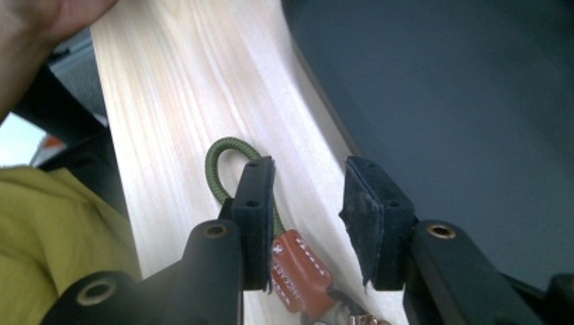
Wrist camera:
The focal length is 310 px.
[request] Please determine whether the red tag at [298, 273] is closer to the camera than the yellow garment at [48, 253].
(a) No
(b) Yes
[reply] (b)
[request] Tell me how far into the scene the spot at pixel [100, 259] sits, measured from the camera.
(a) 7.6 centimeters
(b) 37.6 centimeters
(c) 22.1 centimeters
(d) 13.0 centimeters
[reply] (c)
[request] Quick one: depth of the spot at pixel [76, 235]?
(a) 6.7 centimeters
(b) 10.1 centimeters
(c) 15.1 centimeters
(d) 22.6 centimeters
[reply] (d)
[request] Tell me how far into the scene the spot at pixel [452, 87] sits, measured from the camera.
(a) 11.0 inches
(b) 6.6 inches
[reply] (b)
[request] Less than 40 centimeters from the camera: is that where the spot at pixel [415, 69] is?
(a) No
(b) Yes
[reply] (b)
